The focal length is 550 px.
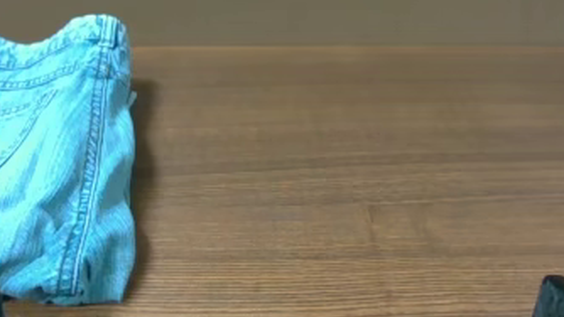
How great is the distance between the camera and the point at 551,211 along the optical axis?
392 millimetres

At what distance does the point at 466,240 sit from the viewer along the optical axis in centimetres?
36.6

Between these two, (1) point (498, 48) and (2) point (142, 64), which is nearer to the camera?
(2) point (142, 64)

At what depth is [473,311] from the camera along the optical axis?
0.32 meters

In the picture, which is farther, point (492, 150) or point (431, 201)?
point (492, 150)

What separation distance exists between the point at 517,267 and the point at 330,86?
255mm

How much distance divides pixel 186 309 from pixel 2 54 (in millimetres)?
316

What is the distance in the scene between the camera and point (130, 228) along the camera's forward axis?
0.33 metres

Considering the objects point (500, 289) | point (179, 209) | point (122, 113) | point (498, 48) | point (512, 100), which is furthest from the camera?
point (498, 48)

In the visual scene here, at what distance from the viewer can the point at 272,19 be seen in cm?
60.1

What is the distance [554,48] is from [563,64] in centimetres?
4.7

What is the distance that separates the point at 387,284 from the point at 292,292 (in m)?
0.06

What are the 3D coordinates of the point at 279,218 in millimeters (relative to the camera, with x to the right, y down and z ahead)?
(-2, 40, 380)

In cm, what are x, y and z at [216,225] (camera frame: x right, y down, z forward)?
(-4.4, 4.4, 37.2)

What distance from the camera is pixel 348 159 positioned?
438 millimetres

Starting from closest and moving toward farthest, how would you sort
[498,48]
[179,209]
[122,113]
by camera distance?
[179,209], [122,113], [498,48]

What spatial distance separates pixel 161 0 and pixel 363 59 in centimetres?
23.0

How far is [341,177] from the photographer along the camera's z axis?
41.7cm

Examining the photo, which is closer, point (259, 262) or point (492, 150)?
point (259, 262)

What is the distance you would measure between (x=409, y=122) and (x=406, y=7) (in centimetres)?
17.6

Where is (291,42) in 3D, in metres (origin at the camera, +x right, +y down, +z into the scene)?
(0.011, -0.133, 0.619)

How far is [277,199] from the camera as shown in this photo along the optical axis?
0.40m

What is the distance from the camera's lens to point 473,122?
0.49 meters
